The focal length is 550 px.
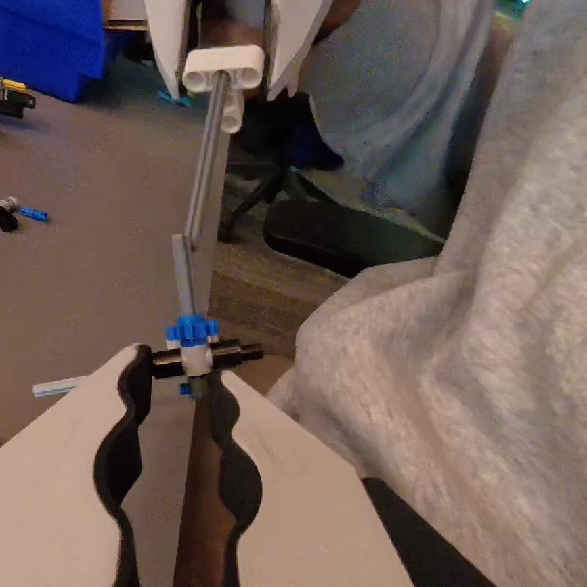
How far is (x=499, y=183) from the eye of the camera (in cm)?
29.4

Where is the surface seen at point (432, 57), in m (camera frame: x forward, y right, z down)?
(0.339, 0.066, -0.115)

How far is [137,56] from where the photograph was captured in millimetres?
897

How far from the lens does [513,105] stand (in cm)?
30.1

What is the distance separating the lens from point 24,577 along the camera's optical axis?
62 mm

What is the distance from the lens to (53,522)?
73 millimetres

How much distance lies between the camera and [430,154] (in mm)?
368

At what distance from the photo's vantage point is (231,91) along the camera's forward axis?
0.179m

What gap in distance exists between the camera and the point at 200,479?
0.727 feet

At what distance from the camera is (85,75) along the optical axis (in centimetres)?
47.9
